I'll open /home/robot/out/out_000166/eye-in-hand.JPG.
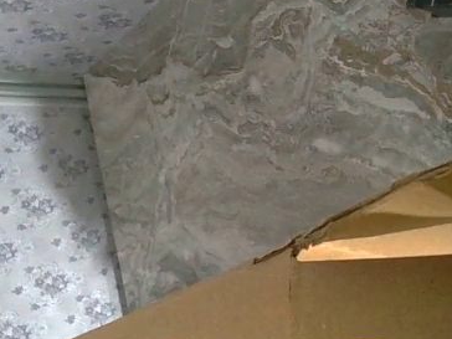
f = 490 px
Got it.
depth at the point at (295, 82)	18 inches
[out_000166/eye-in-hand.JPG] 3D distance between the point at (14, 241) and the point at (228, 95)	16 inches
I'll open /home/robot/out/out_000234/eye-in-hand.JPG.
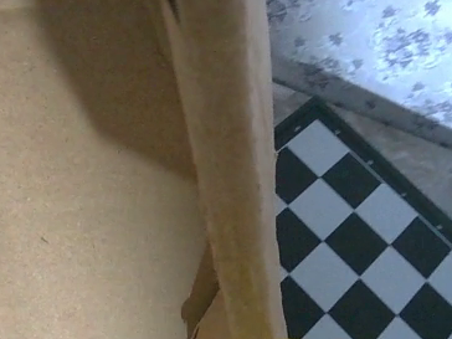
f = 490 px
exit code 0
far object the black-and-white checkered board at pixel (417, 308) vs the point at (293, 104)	the point at (293, 104)
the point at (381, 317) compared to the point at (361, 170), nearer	the point at (381, 317)
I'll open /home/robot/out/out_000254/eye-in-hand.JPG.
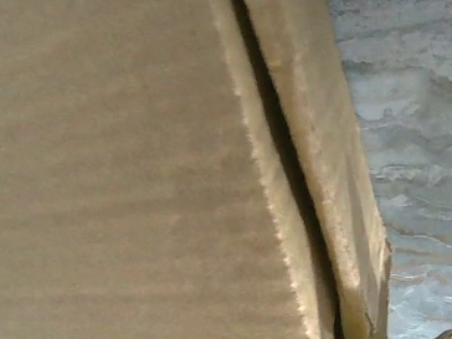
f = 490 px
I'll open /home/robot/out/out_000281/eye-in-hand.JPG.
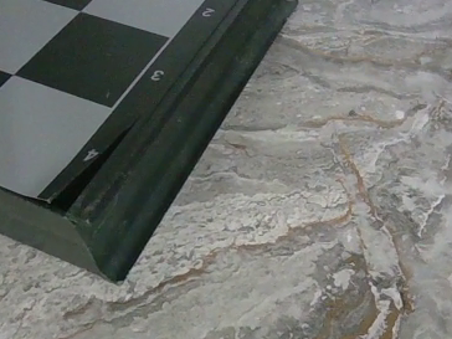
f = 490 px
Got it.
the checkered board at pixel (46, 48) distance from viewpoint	7 inches
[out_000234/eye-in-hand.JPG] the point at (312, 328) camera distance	14 inches
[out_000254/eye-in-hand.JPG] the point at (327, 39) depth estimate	5 inches
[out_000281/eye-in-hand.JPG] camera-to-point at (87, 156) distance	6 inches
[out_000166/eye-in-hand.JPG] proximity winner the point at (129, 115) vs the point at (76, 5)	the point at (76, 5)
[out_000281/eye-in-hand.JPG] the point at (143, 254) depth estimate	7 inches
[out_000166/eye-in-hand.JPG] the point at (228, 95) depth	21 inches
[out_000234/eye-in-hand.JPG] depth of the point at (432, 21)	15 inches
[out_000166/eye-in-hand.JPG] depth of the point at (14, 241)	28 inches
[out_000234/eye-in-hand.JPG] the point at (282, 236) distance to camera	15 inches
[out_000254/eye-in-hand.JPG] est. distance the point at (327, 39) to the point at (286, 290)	3 inches
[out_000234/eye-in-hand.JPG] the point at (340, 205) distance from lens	16 inches
